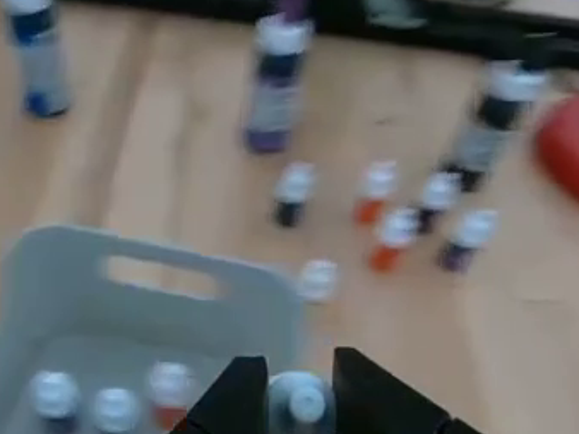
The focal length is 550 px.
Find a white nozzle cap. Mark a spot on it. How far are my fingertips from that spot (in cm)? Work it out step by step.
Where the fingertips would meet: at (297, 373), depth ≈ 10.9 cm
White nozzle cap: at (113, 403), depth ≈ 25.8 cm
Ahead = object depth - fingertip depth = 25.8 - 10.9 = 14.9 cm
Right of the fingertips ≈ -7.1 cm
Down from the fingertips ≈ 4.0 cm
Straight-line distance = sqrt(ahead^2 + right^2 + down^2) = sqrt(14.9^2 + (-7.1)^2 + 4.0^2) = 17.0 cm
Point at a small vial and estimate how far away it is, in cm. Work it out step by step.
Position in the image: (471, 237)
Opposite edges: (447, 270), (487, 211)
Span in the image = sqrt((487 - 447)^2 + (270 - 211)^2) = 71 px
Real span ≈ 4.6 cm
Depth = focal length * real span / span in the image = 550 * 4.6 / 71 = 35.6 cm
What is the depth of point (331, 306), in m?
0.337
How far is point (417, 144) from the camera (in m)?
0.451
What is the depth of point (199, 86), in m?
0.461
